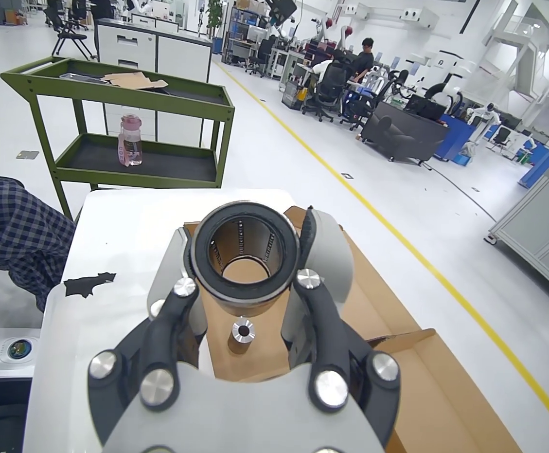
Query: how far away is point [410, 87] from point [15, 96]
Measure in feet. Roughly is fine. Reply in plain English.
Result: The real-world distance between point [15, 96] and point [410, 87] is approximately 15 ft.
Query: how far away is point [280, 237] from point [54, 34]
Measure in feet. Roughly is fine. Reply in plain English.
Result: The real-world distance between point [54, 34] and point [280, 237] is approximately 20 ft.
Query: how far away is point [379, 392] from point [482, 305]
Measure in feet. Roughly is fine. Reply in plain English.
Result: The real-world distance between point [482, 305] and point [379, 392] is approximately 6 ft.
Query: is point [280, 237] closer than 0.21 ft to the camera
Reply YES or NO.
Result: NO
